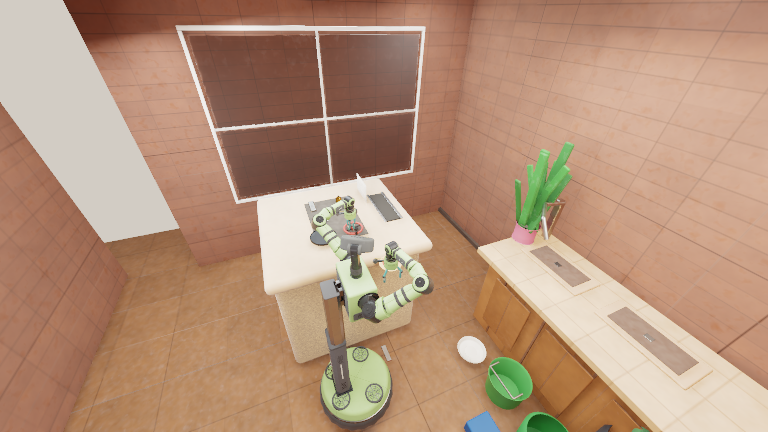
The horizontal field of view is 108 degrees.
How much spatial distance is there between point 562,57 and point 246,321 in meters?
3.714

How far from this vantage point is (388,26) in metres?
2.793

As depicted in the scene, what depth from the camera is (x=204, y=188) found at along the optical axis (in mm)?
2980

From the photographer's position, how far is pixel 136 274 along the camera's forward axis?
3.343m

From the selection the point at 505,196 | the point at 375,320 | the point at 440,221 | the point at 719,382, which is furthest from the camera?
the point at 440,221

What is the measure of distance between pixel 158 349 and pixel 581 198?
3.989m

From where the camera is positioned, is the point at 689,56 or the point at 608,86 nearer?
the point at 689,56

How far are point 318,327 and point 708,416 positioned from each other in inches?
93.01

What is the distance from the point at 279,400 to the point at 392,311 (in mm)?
1623

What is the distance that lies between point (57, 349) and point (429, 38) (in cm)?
429.1

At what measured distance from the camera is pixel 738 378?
5.270ft

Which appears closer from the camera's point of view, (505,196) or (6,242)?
(6,242)

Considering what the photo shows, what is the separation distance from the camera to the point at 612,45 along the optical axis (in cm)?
194.1

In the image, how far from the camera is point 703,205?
5.539 ft

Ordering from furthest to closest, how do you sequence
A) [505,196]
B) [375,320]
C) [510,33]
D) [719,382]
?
[505,196]
[510,33]
[719,382]
[375,320]

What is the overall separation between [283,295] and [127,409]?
165.2 cm

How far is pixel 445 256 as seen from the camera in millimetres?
3690

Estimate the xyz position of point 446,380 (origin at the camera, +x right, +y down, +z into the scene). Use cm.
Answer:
(53.9, 141.9, 244.3)

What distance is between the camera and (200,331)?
2770 mm

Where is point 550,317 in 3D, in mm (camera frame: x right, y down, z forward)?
(1122, 684, 1908)

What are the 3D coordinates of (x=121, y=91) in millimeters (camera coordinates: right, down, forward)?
(-2146, -1018, 2315)

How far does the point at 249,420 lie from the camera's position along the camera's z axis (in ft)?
7.146

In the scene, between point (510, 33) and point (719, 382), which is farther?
point (510, 33)
